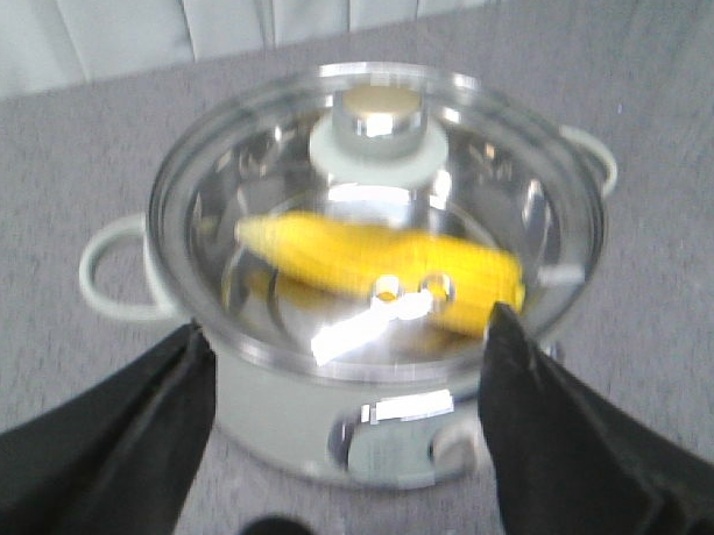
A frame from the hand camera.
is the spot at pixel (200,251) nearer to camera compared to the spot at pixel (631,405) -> Yes.
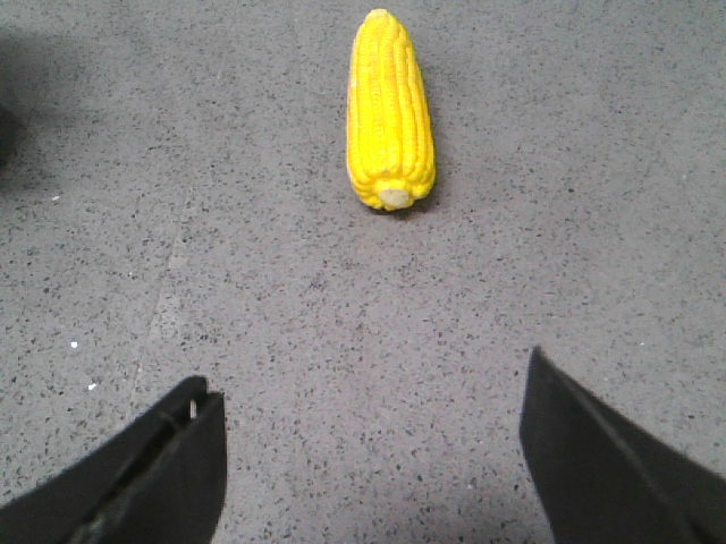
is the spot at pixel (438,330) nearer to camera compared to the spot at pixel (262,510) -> No.
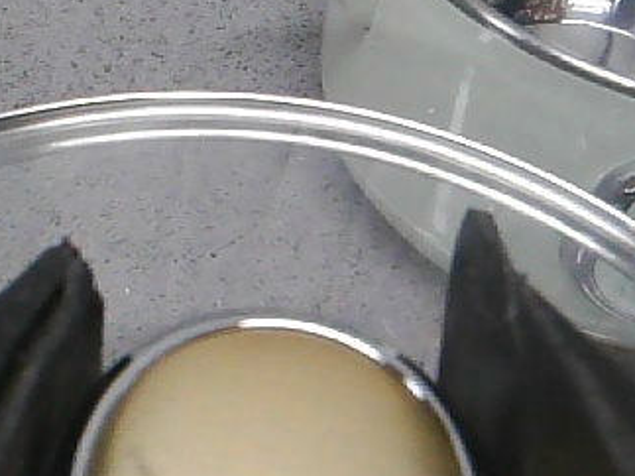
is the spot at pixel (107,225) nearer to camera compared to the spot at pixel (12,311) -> No.
